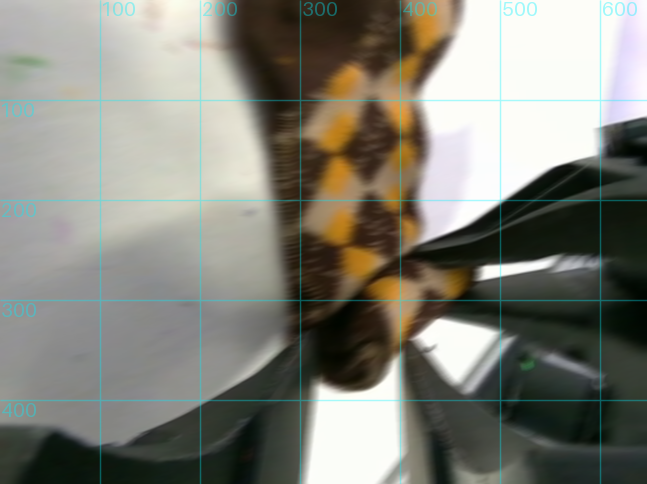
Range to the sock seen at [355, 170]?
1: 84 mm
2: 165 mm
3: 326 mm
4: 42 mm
2
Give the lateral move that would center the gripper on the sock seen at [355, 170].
left 2 mm
